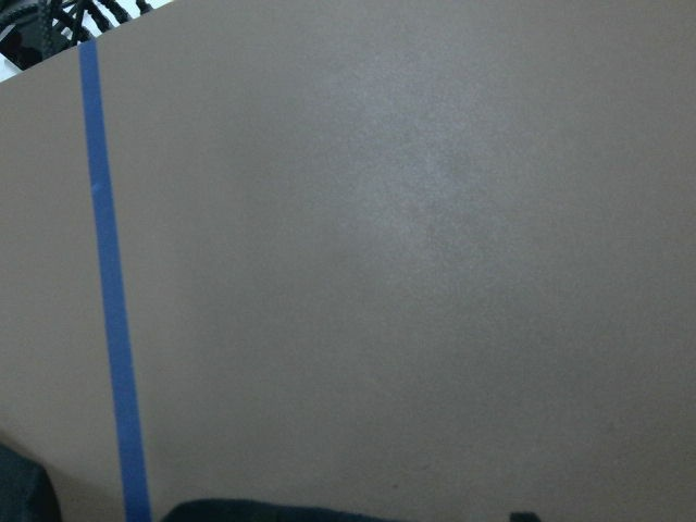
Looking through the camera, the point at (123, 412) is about 189 millimetres away.
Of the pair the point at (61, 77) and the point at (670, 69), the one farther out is the point at (61, 77).
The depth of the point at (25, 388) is 203 millimetres.
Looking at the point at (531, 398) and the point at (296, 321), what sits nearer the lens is the point at (531, 398).
